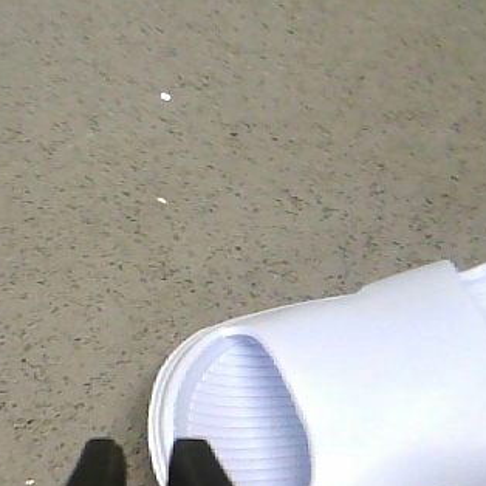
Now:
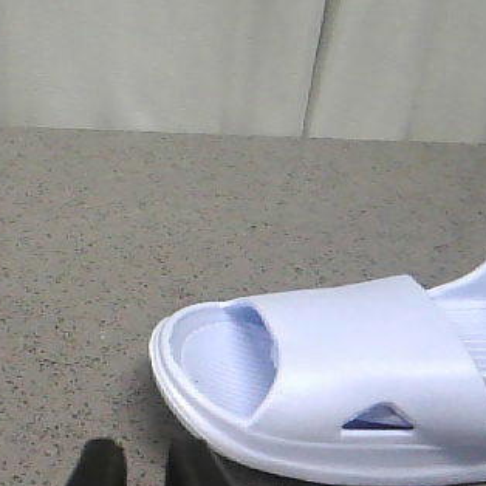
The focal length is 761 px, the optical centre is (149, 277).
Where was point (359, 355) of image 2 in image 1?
[411, 437]
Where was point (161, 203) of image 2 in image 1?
[117, 113]
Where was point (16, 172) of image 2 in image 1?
out of view
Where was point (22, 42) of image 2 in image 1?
out of view
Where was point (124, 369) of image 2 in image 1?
[116, 414]
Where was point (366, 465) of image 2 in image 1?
out of view
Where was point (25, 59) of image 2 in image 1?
out of view
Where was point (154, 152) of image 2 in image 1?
[93, 18]
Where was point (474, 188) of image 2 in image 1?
out of view
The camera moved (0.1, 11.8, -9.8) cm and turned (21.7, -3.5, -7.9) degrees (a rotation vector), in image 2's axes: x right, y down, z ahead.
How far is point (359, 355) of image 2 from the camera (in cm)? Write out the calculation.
Same point in image 1: (411, 437)
Lens distortion: small
Corrected for the turn = (411, 437) rotated by (-21.7, 3.5, 7.9) degrees = (467, 840)
Disparity in y = 840 - 355 = 485 px
Pixels from centre = 840 - 277 = 563 px
Depth = (focal length · move down - pixels from centre · move ahead) / disparity = (761 · 11.8 - 563 · (-9.8)) / 485 = (8979.8 - (-5517.4)) / 485 = 14497.2 / 485 = 29.9 cm
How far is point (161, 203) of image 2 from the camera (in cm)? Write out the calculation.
Same point in image 1: (117, 113)
Lens distortion: small
Corrected for the turn = (117, 113) rotated by (-21.7, 3.5, 7.9) degrees = (167, 404)
Disparity in y = 404 - 203 = 201 px
Pixels from centre = 404 - 277 = 127 px
Depth = (focal length · move down - pixels from centre · move ahead) / disparity = (761 · 11.8 - 127 · (-9.8)) / 201 = (8979.8 - (-1244.6)) / 201 = 10224.4 / 201 = 50.9 cm
